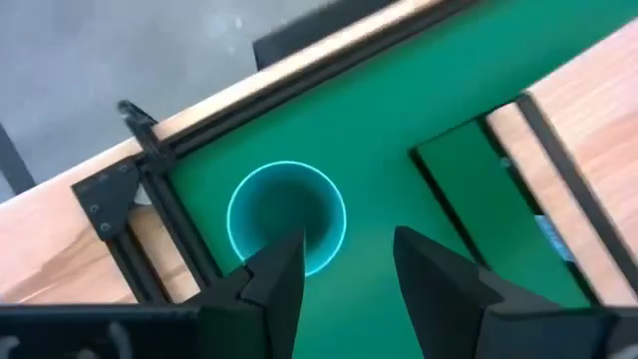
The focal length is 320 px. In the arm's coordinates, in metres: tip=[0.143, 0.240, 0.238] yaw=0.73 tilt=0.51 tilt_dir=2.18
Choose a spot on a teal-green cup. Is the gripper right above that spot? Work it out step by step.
Teal-green cup: pixel (286, 216)
Spot straight below the gripper: (316, 235)
Offset right in the picture ≈ -0.032 m
Offset up in the picture ≈ 0.019 m
Picture right, in the arm's axes = (cos(yaw), sin(yaw)) = (cos(0.73), sin(0.73)) = (0.745, 0.667)
Picture up, in the arm's axes = (-sin(yaw), cos(yaw)) = (-0.667, 0.745)
Move = offset right × picture right + offset up × picture up = -0.032 × (0.745, 0.667) + 0.019 × (-0.667, 0.745) = (-0.037, -0.007) m
New position = tip + move = (0.143, 0.240) + (-0.037, -0.007) = (0.106, 0.233) m
Distance to move = √((-0.037)² + (-0.007)²) = 0.038 m
Lined up (within 0.02 m)? 0.038 ≥ 0.02, so no
